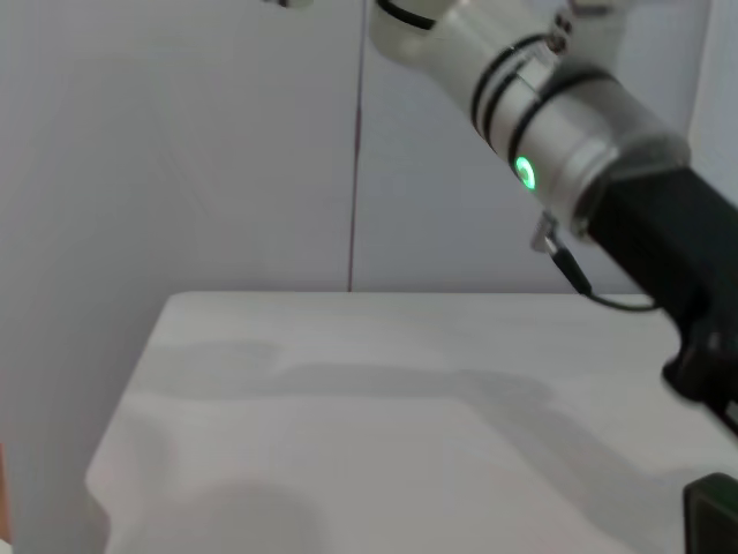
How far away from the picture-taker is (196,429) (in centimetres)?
47.0

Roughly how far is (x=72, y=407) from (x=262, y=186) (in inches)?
12.76

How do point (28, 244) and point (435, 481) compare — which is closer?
point (435, 481)

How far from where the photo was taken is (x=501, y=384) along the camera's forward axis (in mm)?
578

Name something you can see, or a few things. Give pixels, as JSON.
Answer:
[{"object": "case", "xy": [712, 513]}]

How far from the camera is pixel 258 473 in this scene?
1.396ft

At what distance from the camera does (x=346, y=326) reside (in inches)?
26.78

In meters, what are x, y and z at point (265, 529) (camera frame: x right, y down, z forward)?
(-0.059, 0.133, 0.375)

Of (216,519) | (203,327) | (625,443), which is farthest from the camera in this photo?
(203,327)

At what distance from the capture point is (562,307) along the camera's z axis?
77.3cm

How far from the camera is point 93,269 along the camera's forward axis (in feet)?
2.414

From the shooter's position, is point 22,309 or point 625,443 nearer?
point 625,443

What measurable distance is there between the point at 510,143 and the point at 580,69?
0.172 feet

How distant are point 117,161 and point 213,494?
1.393 ft

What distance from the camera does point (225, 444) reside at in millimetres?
455

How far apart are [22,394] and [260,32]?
460mm

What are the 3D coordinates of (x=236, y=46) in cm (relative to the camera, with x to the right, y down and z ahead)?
(-13.8, -23.0, 69.3)

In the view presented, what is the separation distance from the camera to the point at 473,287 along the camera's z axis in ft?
2.694
